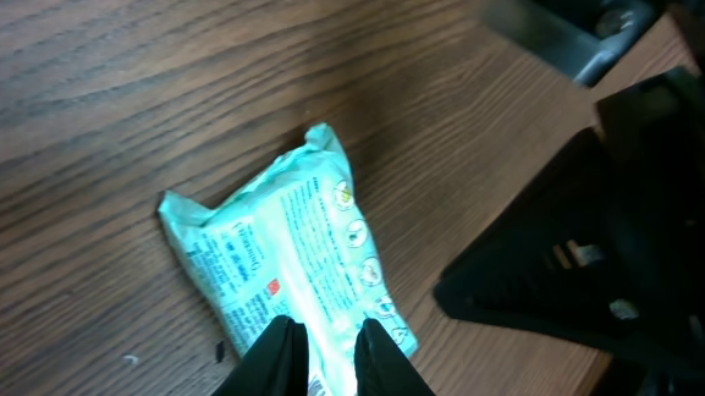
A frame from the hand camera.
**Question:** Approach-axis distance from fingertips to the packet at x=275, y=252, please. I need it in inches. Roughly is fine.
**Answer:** Roughly 2 in.

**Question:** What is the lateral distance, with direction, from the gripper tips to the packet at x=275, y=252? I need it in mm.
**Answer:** Best guess: 19 mm to the left.

